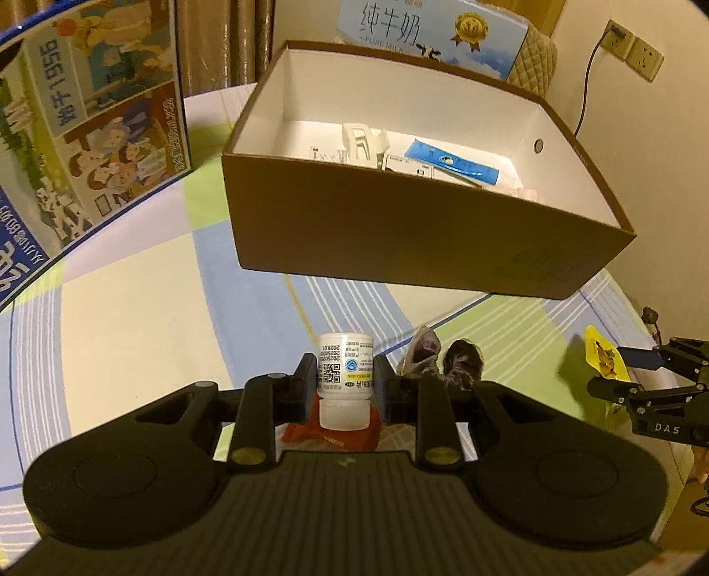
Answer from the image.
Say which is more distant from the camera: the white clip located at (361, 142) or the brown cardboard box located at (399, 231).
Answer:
the white clip
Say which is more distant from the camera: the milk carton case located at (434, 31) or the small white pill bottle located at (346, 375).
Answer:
the milk carton case
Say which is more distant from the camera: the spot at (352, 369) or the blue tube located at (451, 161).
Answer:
the blue tube located at (451, 161)
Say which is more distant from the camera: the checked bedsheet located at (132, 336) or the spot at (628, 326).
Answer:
the spot at (628, 326)
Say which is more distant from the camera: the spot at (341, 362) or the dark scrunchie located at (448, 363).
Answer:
the dark scrunchie located at (448, 363)
